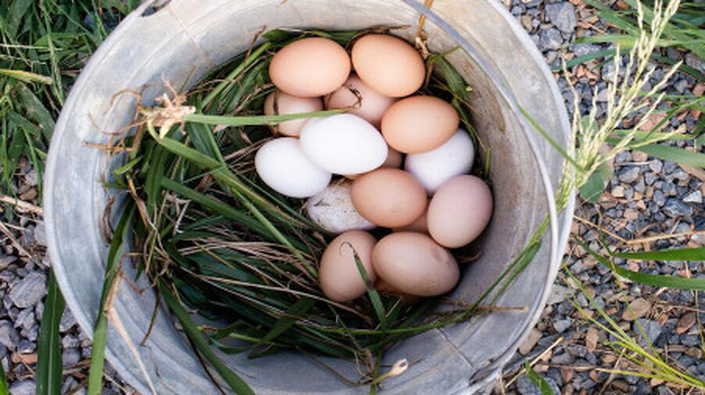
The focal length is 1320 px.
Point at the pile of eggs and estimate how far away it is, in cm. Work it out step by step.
Pixel: (374, 166)
Endpoints: (311, 38), (436, 294)
Apparent span = √((436 − 311)² + (294 − 38)²) = 285 px
Physical span ≈ 18.0 cm
Depth = focal length × physical span / apparent span = 1320 × 18.0 / 285 = 83.4 cm
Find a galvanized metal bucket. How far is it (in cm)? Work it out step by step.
Pixel: (227, 32)
Endpoints: (86, 327), (522, 32)
Apparent span = √((522 − 86)² + (327 − 32)²) = 526 px
Physical span ≈ 30.9 cm
Depth = focal length × physical span / apparent span = 1320 × 30.9 / 526 = 77.5 cm
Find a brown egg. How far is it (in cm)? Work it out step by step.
Pixel: (415, 264)
Endpoints: (372, 250), (457, 280)
Apparent span = √((457 − 372)² + (280 − 250)²) = 90 px
Physical span ≈ 5.6 cm
Depth = focal length × physical span / apparent span = 1320 × 5.6 / 90 = 82.1 cm
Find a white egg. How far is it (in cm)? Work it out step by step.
Pixel: (343, 144)
Endpoints: (299, 135), (388, 153)
Apparent span = √((388 − 299)² + (153 − 135)²) = 91 px
Physical span ≈ 5.6 cm
Depth = focal length × physical span / apparent span = 1320 × 5.6 / 91 = 81.2 cm
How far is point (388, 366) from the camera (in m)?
0.809
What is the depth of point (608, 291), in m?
0.897
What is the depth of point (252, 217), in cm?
85.0
